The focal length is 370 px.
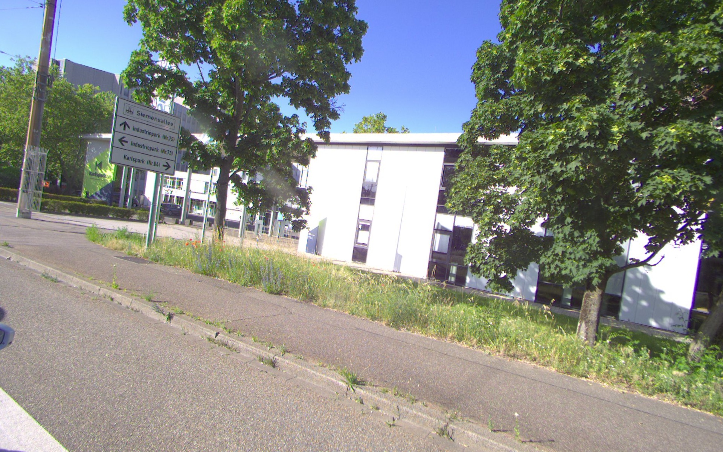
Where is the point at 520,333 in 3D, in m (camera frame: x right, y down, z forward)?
(5.04, 2.98, 11.88)

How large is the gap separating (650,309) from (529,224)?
12699mm

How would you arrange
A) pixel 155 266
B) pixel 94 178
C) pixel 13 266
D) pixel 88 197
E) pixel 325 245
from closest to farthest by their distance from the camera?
pixel 13 266
pixel 155 266
pixel 325 245
pixel 88 197
pixel 94 178

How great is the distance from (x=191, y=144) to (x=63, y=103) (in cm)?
4949

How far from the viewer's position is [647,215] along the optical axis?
5885 mm

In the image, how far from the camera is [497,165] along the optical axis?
1132cm

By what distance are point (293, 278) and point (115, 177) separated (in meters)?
47.2

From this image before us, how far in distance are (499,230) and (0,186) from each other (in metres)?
48.9

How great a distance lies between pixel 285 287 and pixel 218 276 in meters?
2.15

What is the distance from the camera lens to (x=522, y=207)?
8186 millimetres

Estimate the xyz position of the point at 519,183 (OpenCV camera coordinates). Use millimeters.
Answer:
(3931, -1279, 9331)

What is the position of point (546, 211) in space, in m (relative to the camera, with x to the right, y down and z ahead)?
(3.15, -0.40, 6.39)

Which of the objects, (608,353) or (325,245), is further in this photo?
(325,245)

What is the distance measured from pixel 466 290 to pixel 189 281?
1478 cm

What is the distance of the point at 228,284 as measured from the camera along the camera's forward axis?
8.24 m

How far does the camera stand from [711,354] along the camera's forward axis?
6183mm

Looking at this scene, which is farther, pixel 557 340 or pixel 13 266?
pixel 557 340

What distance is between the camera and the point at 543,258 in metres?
8.74

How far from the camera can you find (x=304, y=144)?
12.5 m

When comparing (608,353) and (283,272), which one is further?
(608,353)

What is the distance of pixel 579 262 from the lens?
624 centimetres

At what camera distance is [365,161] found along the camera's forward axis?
24.8 metres

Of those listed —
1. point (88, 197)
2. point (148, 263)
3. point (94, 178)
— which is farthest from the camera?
point (94, 178)
